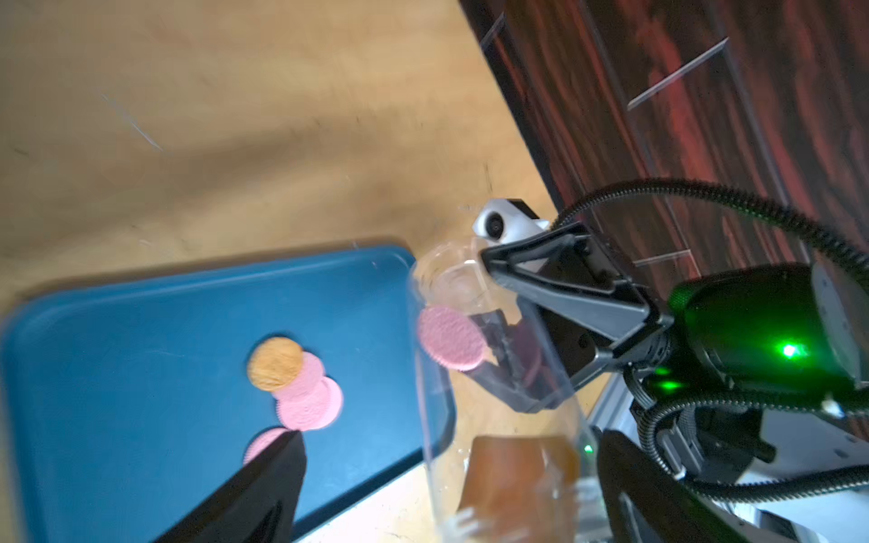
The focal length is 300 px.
**Does the tan round measure narrower than 2 cm? Return a boolean.**
false

**Which is it in the photo: is the blue tray seen at (137,410) to the left or to the right of the tan round?**
left

**In the frame, is the pink disc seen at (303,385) to the right or to the left of the blue tray seen at (137,410)?**
right

